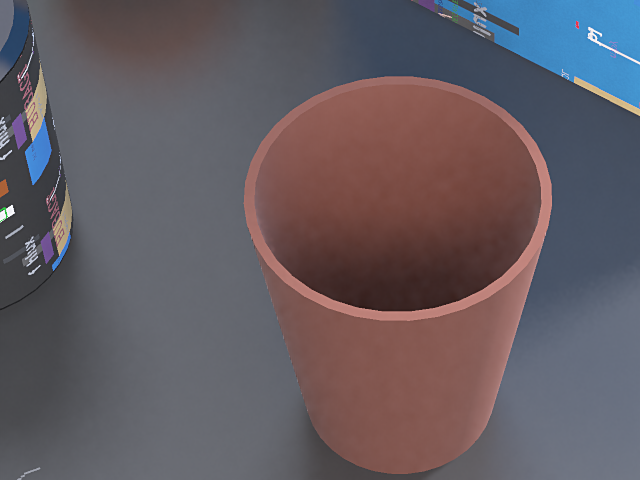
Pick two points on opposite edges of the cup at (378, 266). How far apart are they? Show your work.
Actual span ≈ 8.3 cm
Opposite edges: (248, 227), (522, 310)
Span in the image = √((522 - 248)² + (310 - 227)²) = 286 px
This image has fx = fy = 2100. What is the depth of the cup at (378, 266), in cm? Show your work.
Depth = focal length × actual span / span in the image = 2100 × 8.3 / 286 = 60.9 cm
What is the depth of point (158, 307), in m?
0.70
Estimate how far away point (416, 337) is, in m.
0.58
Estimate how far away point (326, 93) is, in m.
0.62
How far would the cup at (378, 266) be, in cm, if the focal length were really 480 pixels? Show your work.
Depth = focal length × actual span / span in the image = 480 × 8.3 / 286 = 13.9 cm
